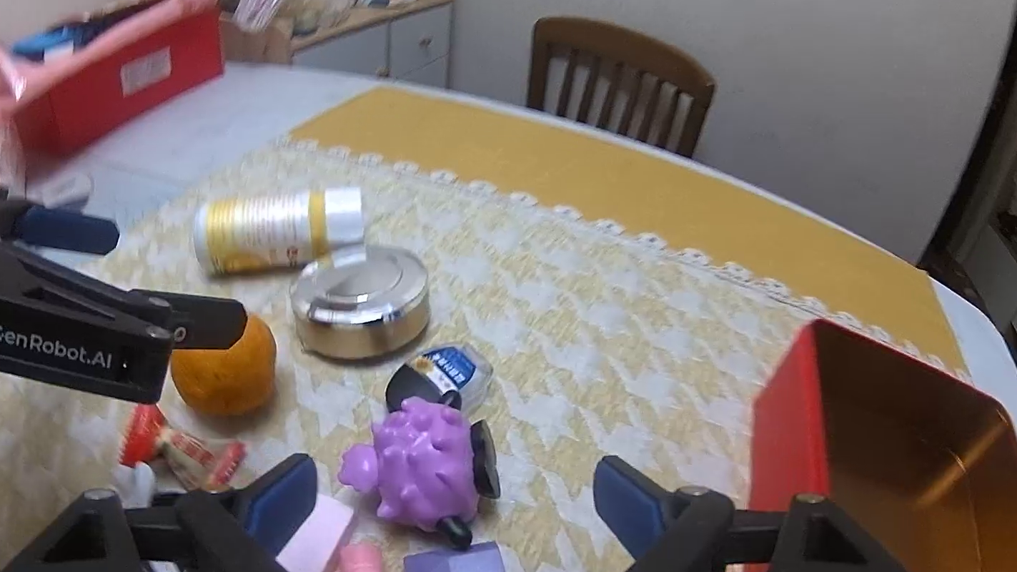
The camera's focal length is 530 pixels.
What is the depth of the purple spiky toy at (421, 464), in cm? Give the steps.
Real size: about 5.4 cm
Opposite edges: (369, 444), (499, 495)
Apparent size = sqrt((499 - 369)^2 + (495 - 444)^2) = 140 px
Depth = focal length * real size / apparent size = 530 * 5.4 / 140 = 20.4 cm
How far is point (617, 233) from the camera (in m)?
0.39
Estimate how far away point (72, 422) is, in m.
0.23
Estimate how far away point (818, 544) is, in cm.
7.5
